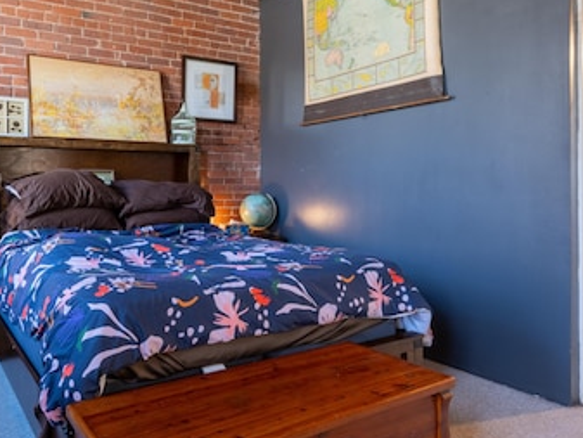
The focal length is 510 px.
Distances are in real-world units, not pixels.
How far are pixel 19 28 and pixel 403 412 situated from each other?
3448 mm

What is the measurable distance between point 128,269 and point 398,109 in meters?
2.13

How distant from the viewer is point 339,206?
3.89 meters

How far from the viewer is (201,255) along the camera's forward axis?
2522mm

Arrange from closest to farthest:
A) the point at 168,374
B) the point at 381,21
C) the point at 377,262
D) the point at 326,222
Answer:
1. the point at 168,374
2. the point at 377,262
3. the point at 381,21
4. the point at 326,222

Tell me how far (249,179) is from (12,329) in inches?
108

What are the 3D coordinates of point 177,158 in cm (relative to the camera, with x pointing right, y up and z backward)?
(-96, 51, -409)

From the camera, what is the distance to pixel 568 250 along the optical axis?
8.67ft

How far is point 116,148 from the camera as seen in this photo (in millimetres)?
3665

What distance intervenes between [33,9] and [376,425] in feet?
11.5

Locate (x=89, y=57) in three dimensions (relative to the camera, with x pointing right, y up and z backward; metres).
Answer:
(-1.58, 1.25, -3.67)

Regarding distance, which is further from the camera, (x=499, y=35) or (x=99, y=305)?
(x=499, y=35)

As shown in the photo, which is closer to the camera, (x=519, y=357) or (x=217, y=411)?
(x=217, y=411)

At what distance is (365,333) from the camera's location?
2.39 m

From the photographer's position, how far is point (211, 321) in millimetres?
1762

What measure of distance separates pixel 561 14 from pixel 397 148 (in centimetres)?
116

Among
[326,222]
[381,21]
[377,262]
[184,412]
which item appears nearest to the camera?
[184,412]

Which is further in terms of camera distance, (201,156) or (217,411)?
(201,156)

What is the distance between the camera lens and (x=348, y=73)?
12.1 feet

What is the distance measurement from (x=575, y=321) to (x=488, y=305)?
0.42m

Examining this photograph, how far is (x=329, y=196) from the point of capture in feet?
13.0

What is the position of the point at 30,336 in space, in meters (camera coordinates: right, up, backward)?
(-1.03, -0.46, -1.90)

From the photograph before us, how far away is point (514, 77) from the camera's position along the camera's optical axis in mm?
2804
